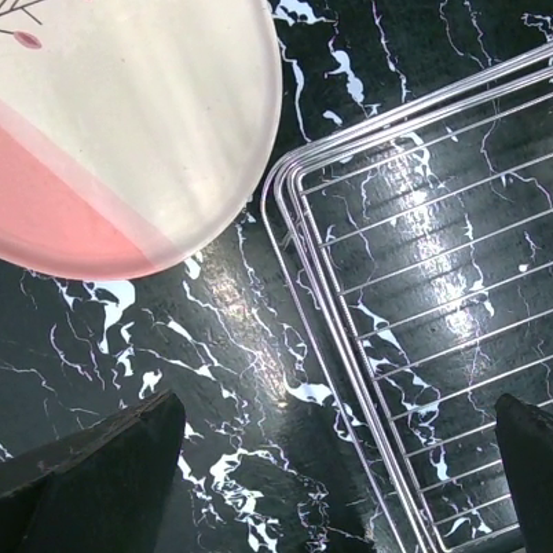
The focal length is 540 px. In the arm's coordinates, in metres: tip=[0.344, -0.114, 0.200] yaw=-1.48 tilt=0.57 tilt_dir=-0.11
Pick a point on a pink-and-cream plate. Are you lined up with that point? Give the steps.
Pink-and-cream plate: at (85, 121)
Spot straight below the gripper: (306, 269)
Gap right in the picture ≈ -0.115 m
Gap up in the picture ≈ 0.082 m
Picture right, in the arm's axes = (cos(yaw), sin(yaw)) = (cos(-1.48), sin(-1.48)) = (0.091, -0.996)
Picture up, in the arm's axes = (-sin(yaw), cos(yaw)) = (0.996, 0.091)
Move = gap right × picture right + gap up × picture up = -0.115 × (0.091, -0.996) + 0.082 × (0.996, 0.091) = (0.071, 0.122) m
New position = tip + move = (0.344, -0.114) + (0.071, 0.122) = (0.415, 0.008) m
Distance to move = √(0.071² + 0.122²) = 0.141 m
Lined up (within 0.02 m)? 0.141 ≥ 0.02, so no
